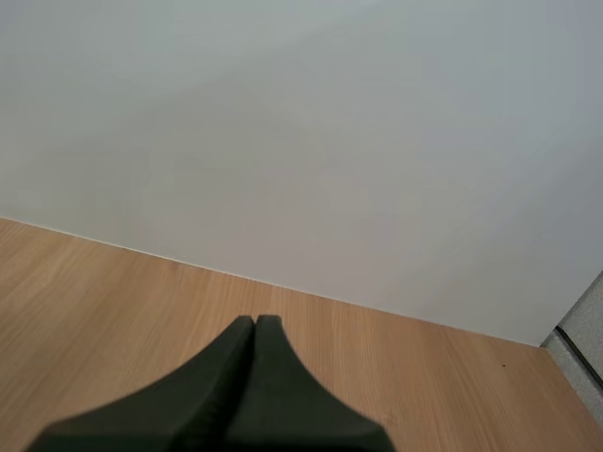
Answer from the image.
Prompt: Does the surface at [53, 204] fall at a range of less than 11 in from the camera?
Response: Nope.

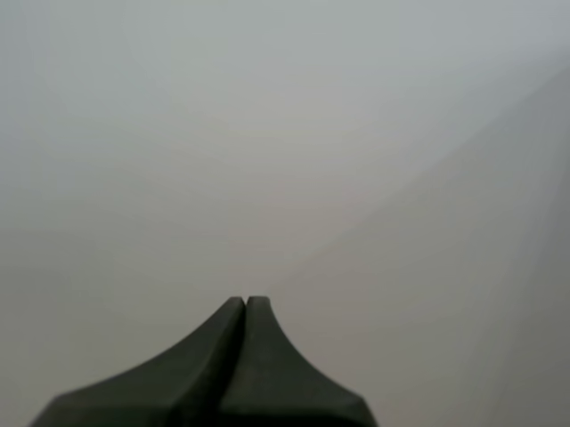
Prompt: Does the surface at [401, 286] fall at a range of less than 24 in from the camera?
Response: Yep.

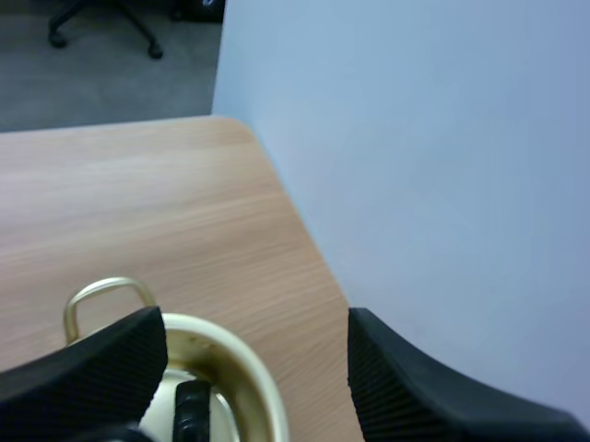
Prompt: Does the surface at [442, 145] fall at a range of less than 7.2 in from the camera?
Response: Nope.

